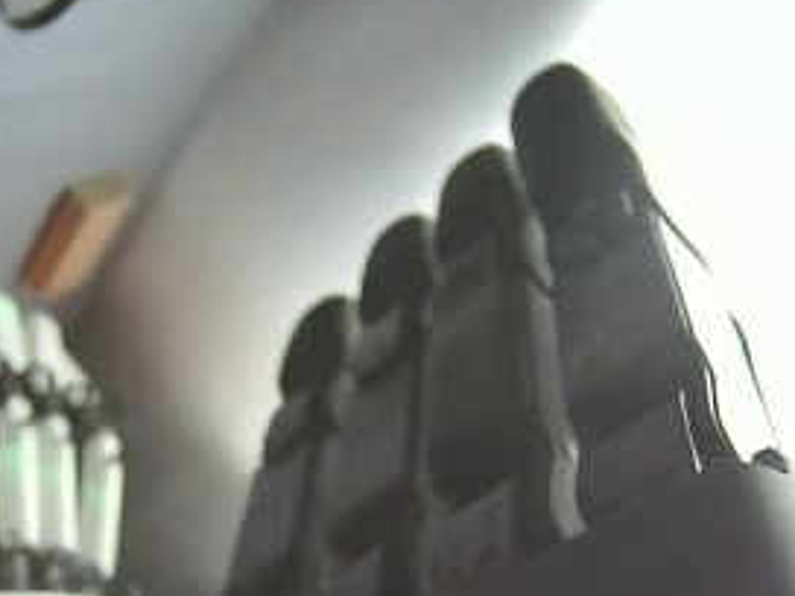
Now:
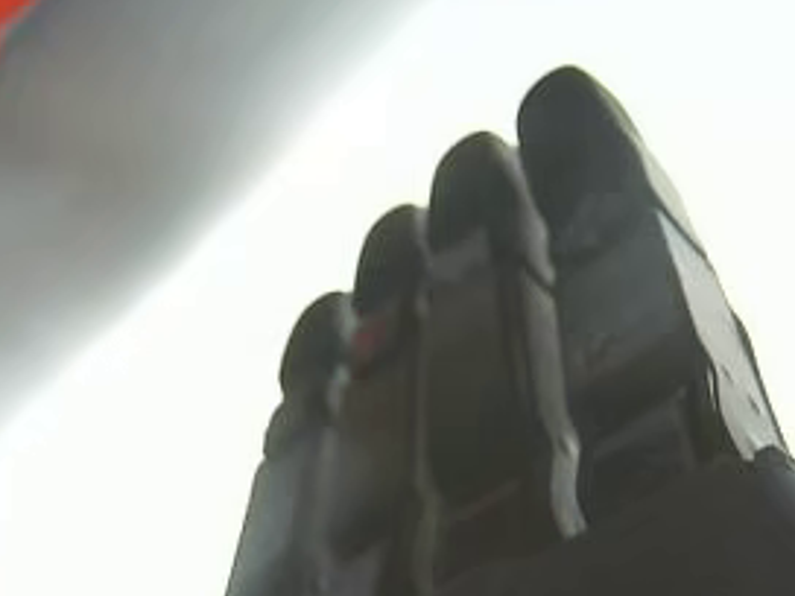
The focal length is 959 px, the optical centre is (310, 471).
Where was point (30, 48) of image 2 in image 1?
out of view
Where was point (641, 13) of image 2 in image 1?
out of view
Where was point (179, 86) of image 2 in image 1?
out of view
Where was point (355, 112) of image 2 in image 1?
out of view
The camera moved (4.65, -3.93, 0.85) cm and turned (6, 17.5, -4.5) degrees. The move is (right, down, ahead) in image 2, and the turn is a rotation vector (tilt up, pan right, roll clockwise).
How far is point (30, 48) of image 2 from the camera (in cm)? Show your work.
Match in image 1: out of view, so can't triangulate
Estimated depth ≈ 36.6 cm
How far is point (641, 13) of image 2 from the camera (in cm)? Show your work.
Match in image 1: out of view, so can't triangulate
Estimated depth ≈ 32.0 cm
